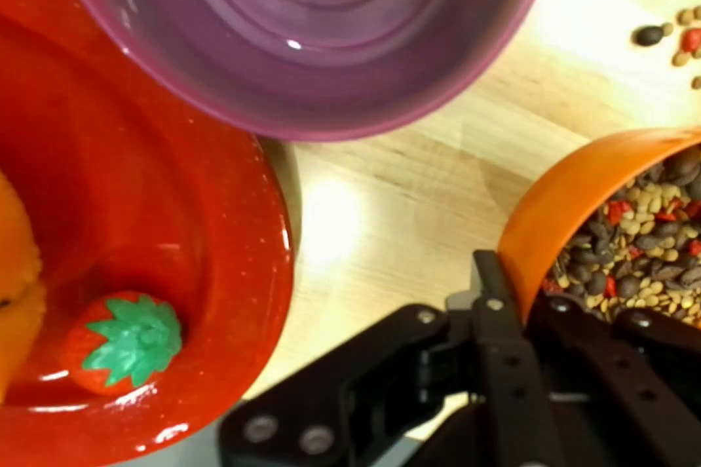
For the longest reach from an image edge to the red plate at (141, 179), should the arm enter from the left or right edge?
right
Moving sideways at a steady speed, the strawberry at (121, 348) would exit the picture quickest by heading which way, left or right?
left
